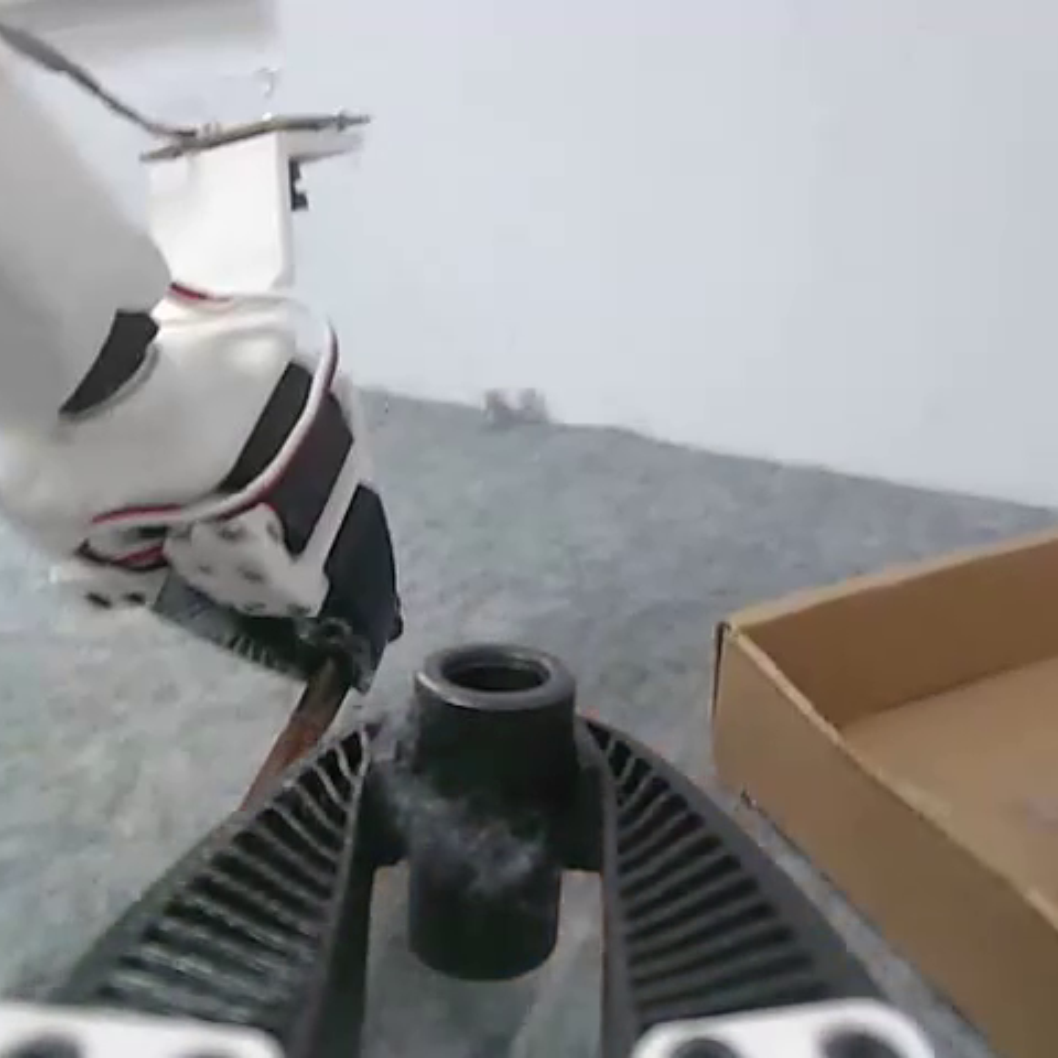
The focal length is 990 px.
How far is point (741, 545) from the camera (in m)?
0.380
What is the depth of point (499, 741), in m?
0.106
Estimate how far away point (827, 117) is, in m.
0.397
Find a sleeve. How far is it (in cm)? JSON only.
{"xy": [488, 805], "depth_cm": 10.7}
